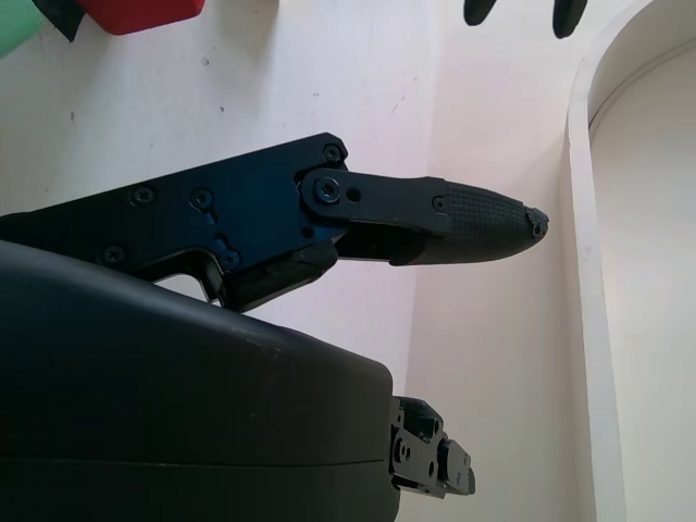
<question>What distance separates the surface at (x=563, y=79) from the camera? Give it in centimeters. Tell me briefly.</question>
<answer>The surface at (x=563, y=79) sits 83.1cm from the camera.</answer>
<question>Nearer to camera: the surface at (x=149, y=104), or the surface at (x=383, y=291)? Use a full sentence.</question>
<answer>Between the surface at (x=383, y=291) and the surface at (x=149, y=104), the nearer to the camera turns out to be the surface at (x=149, y=104).</answer>
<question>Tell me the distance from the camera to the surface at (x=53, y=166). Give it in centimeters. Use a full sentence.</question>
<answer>The z-distance from the camera to the surface at (x=53, y=166) is 15.5cm.</answer>
